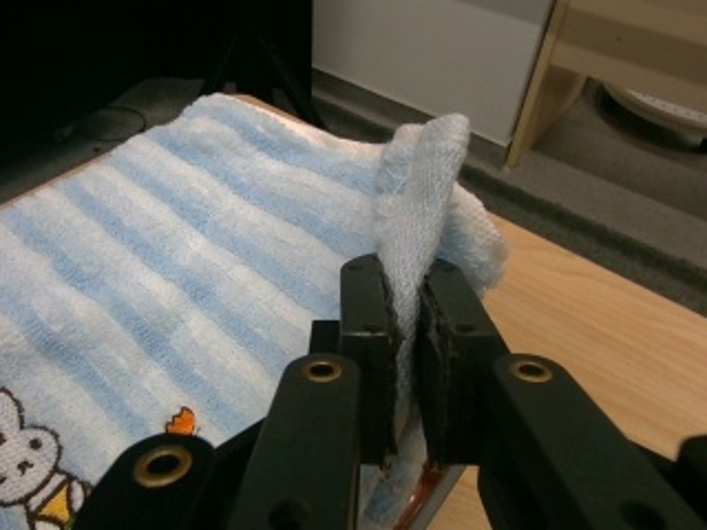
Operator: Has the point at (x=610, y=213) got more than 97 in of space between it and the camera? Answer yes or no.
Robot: No
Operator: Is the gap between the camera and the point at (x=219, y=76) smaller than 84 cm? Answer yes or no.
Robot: No
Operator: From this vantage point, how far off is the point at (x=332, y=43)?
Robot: 148.8 cm
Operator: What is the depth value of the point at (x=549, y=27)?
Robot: 112.8 cm
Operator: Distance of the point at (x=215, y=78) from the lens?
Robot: 124.4 cm
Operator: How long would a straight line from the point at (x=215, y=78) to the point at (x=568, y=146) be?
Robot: 107.1 cm
